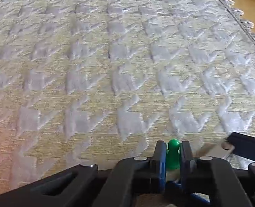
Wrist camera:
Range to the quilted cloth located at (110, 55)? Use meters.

0.249 meters.

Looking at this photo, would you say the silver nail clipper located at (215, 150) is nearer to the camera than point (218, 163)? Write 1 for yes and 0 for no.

0

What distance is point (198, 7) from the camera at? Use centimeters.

32.6 centimeters.

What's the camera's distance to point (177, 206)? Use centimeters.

14.6 centimeters.

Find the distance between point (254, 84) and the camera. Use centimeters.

22.5 centimeters.

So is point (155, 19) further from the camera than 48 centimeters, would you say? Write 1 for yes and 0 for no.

0

